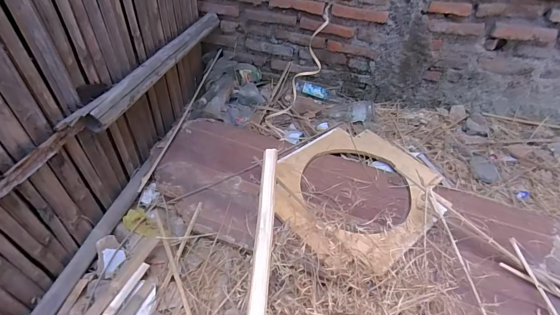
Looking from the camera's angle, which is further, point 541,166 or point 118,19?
point 541,166

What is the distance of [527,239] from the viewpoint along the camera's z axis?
833mm

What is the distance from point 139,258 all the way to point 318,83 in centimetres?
96.2

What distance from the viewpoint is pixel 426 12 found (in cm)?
113.5

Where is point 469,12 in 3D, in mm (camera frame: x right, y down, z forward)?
(645, -492, 1121)

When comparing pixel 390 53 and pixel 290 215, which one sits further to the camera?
pixel 390 53

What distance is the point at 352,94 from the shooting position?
1382mm

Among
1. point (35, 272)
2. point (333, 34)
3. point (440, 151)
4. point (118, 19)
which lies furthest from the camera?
point (333, 34)

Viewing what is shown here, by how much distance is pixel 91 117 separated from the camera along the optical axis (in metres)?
0.752

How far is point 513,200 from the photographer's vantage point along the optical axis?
1006 mm

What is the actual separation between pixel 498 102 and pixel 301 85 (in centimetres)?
78.1

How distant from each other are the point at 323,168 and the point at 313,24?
22.23 inches

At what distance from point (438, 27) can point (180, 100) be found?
3.167 ft

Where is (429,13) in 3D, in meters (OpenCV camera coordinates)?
(0.516, -0.498, 1.137)

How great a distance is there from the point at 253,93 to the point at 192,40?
0.321 m

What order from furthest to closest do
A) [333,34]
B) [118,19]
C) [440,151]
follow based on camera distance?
[333,34] → [440,151] → [118,19]

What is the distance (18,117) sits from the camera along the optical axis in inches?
24.70

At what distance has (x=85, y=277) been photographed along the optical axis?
2.549 ft

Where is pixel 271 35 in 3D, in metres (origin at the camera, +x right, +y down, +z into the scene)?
(-0.034, -0.491, 1.325)

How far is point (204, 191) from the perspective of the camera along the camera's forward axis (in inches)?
37.65

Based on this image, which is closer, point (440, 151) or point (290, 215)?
point (290, 215)

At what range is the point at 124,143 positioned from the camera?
0.947m

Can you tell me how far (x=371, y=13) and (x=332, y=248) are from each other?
2.750 ft
